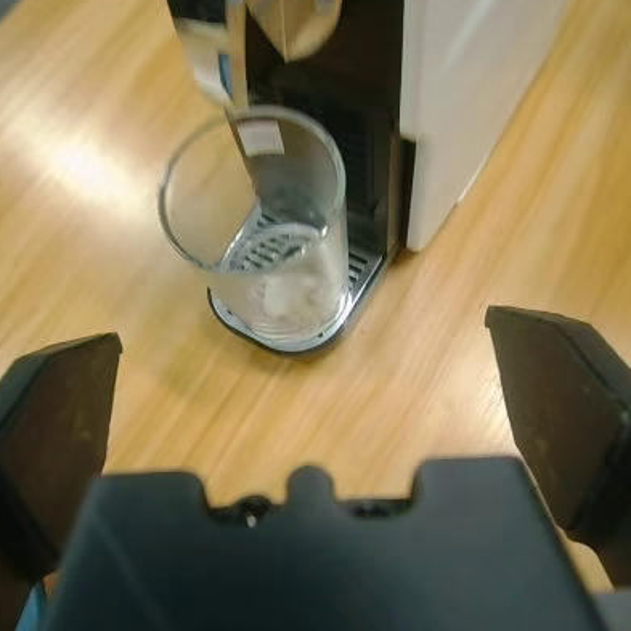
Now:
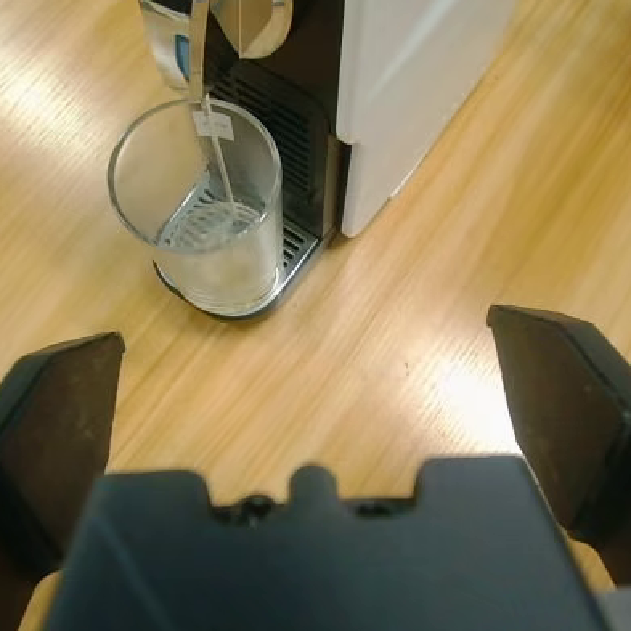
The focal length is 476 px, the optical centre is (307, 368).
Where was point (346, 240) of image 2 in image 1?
[411, 255]
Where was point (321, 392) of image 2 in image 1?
[403, 424]
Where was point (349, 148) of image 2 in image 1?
[413, 145]
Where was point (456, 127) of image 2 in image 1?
[522, 118]
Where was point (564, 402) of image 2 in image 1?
on the gripper
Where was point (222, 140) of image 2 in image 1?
[272, 156]
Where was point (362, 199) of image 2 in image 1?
[428, 206]
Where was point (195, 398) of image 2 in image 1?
[265, 443]
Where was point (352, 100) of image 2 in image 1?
[417, 87]
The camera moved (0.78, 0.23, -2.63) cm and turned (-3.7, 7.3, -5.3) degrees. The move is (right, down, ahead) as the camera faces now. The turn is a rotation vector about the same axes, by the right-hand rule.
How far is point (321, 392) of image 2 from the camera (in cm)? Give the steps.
Match in image 1: (403, 424)
Lens distortion: small
Corrected for the turn = (403, 424) rotated by (3.7, -7.3, 5.3) degrees = (337, 398)
Parallax in x = 337 - 321 = 16 px
Pixels from centre = 337 - 307 = 30 px
Depth = (focal length · move right - pixels from centre · move ahead) / parallax = (476 · 0.78 - 30 · (-2.63)) / 16 = (371.28 - (-78.9)) / 16 = 450.18 / 16 = 28.1 cm
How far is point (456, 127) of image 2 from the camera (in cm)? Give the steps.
Match in image 1: (522, 118)
Lens distortion: small
Corrected for the turn = (522, 118) rotated by (3.7, -7.3, 5.3) degrees = (481, 110)
Parallax in x = 481 - 456 = 25 px
Pixels from centre = 481 - 307 = 174 px
Depth = (focal length · move right - pixels from centre · move ahead) / parallax = (476 · 0.78 - 174 · (-2.63)) / 25 = (371.28 - (-457.62)) / 25 = 828.9 / 25 = 33.2 cm
